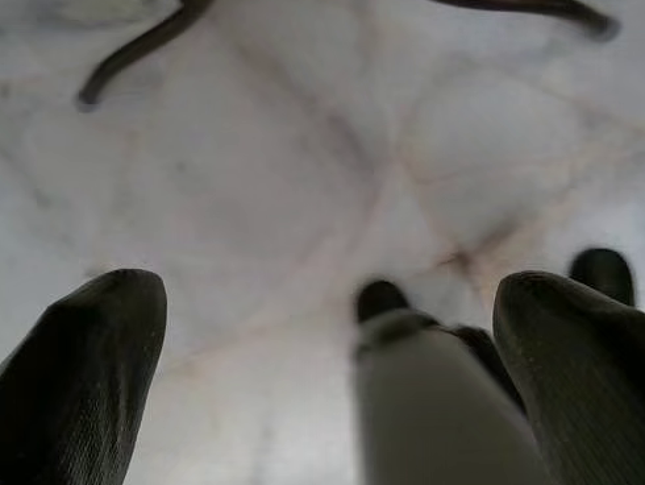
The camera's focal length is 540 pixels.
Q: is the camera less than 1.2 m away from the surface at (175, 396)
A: Yes
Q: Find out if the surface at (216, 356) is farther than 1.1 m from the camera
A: No
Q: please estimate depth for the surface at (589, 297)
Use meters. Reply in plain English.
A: The surface at (589, 297) has a depth from the camera of 0.084 m.
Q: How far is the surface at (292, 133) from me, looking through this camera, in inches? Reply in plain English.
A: Looking through the camera, the surface at (292, 133) is about 25.4 in away.
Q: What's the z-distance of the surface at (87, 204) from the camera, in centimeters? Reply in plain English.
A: The distance between the lens and the surface at (87, 204) is 67.4 cm.
